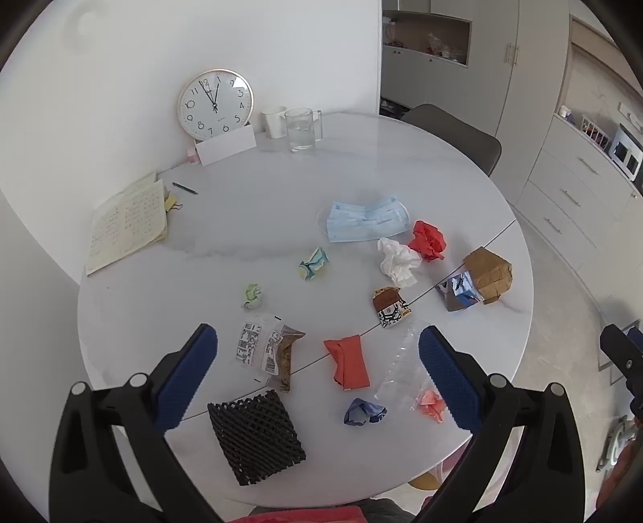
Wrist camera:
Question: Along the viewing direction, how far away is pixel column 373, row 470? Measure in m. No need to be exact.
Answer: 0.24 m

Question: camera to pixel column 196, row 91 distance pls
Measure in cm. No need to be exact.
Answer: 58 cm

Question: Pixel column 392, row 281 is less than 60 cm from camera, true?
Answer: yes

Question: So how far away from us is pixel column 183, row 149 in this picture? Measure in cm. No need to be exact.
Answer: 71 cm

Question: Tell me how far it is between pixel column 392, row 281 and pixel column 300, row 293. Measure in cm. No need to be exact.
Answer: 16 cm

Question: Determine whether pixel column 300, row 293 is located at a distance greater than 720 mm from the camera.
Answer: no

